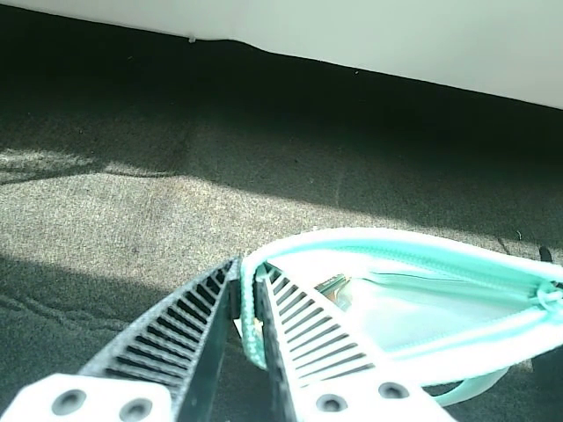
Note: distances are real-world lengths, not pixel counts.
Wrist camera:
Query: how far between the spot at (98, 295) and the spot at (341, 33)
Result: approximately 0.274 m
Query: how far between the spot at (509, 210) and the spot at (269, 124)
Result: approximately 0.200 m
Query: how far between the spot at (151, 367) and the spot at (127, 91)
Result: approximately 0.292 m
Query: depth of the spot at (509, 210)
Result: approximately 0.310 m
Query: Of the spot at (151, 367) and the spot at (496, 16), which one is farther from the camera?
Result: the spot at (496, 16)
Query: what depth is the spot at (98, 295) at
Result: approximately 0.275 m
